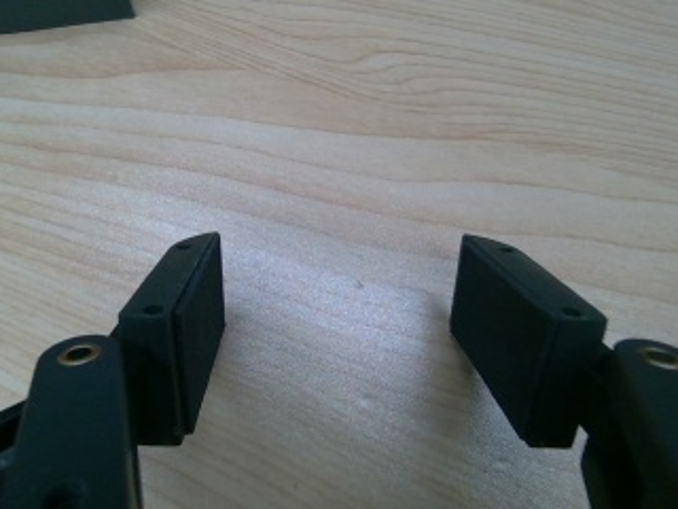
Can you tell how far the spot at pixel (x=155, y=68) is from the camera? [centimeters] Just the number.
14.7
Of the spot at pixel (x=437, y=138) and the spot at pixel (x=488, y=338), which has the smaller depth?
spot at pixel (x=488, y=338)
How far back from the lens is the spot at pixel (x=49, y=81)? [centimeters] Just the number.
14.1
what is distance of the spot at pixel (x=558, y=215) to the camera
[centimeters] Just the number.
13.2
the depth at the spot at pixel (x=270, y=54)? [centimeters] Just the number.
15.4
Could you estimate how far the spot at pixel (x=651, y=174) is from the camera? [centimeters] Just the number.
14.0
